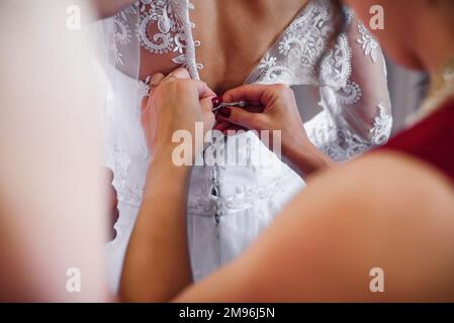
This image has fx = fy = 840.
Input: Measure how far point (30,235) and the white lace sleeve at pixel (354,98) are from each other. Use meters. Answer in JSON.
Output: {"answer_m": 0.52}
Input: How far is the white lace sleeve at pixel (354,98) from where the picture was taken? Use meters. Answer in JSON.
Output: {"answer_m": 1.26}
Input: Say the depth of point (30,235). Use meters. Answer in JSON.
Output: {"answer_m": 1.21}
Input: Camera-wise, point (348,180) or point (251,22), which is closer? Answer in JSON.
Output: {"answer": "point (348,180)"}
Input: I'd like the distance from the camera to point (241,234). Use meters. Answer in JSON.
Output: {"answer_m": 1.20}
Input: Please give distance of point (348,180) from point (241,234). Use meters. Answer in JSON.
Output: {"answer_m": 0.29}
